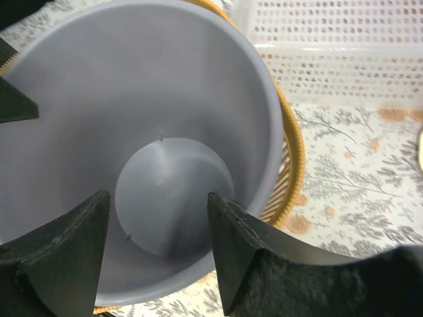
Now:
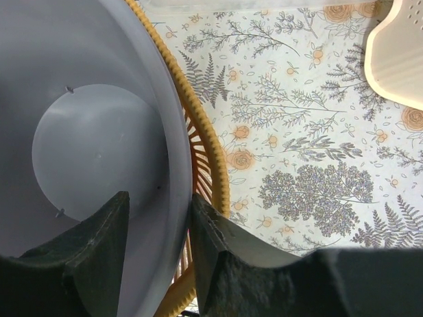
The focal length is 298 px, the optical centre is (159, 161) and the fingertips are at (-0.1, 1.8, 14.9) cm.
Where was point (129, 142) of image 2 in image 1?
[201, 188]
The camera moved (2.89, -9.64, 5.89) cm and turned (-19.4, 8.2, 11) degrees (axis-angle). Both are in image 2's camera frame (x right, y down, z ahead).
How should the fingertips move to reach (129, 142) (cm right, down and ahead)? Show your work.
Same point in image 1: (201, 188)
Lens distortion: small
With the camera's turn undone = (201, 188) rotated by (19.4, -8.2, -11) degrees = (153, 82)
Parallax in y = 82 - 142 = -60 px
Pixels from centre = 82 - 161 = -79 px
Depth = (focal length · move down - pixels from centre · move ahead) / parallax = (298 · (-9.64) - (-79) · 5.89) / (-60) = (-2872.72 - (-465.31)) / (-60) = -2407.41 / (-60) = 40.1 cm
Right of the camera = (x - centre x) · depth / focal length = (129 - 159) · 40.1 / 298 = -4.0 cm
Down from the camera = (y - centre y) · depth / focal length = (142 - 161) · 40.1 / 298 = -2.6 cm
From the fingertips = (right, down, depth) - fingertips = (-4.0, -2.6, 40.1) - (-0.1, 1.8, 14.9) = (-3.9, -4.4, 25.2) cm
Would closing now pinch that exact spot? no
